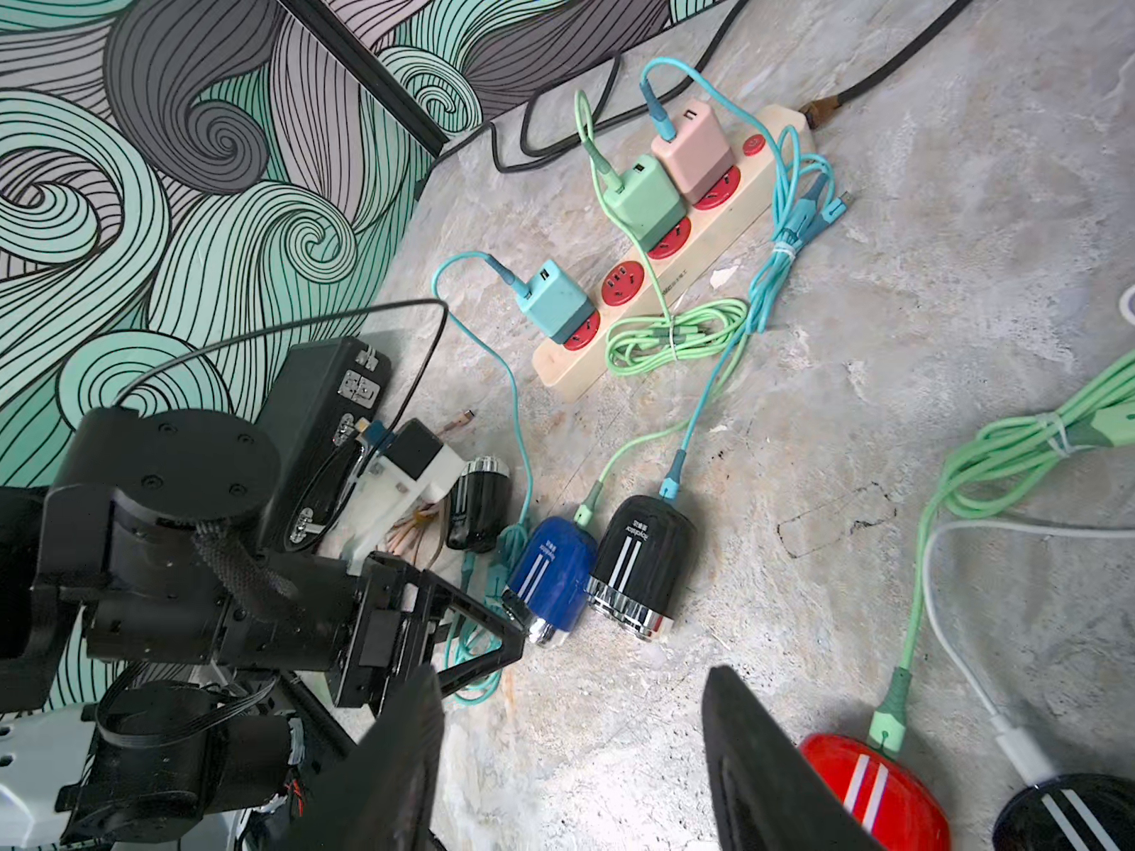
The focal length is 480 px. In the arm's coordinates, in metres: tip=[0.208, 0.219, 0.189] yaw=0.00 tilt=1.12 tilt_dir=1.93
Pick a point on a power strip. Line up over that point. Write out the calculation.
Power strip: at (682, 269)
Where the gripper would land: (800, 713)
Offset right in the picture ≈ -0.016 m
Offset up in the picture ≈ 0.264 m
Picture right, in the arm's axes = (cos(yaw), sin(yaw)) = (cos(0.00), sin(0.00)) = (1.000, 0.000)
Picture up, in the arm's axes = (-sin(yaw), cos(yaw)) = (0.000, 1.000)
Move = offset right · picture right + offset up · picture up = -0.016 · (1.000, 0.000) + 0.264 · (0.000, 1.000) = (-0.016, 0.264) m
Goal = tip + move = (0.208, 0.219) + (-0.016, 0.264) = (0.192, 0.483) m
Distance to move = √((-0.016)² + 0.264²) = 0.264 m
Lined up before moving (within 0.02 m)? 0.264 ≥ 0.02, so no
